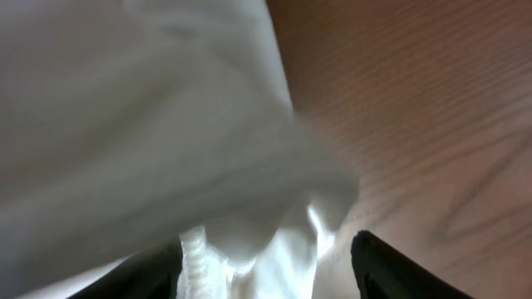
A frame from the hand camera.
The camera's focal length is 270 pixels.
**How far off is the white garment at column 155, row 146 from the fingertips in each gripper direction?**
0.057 meters left, 0.013 meters up, 0.055 meters forward

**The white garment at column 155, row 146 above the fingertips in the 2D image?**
yes

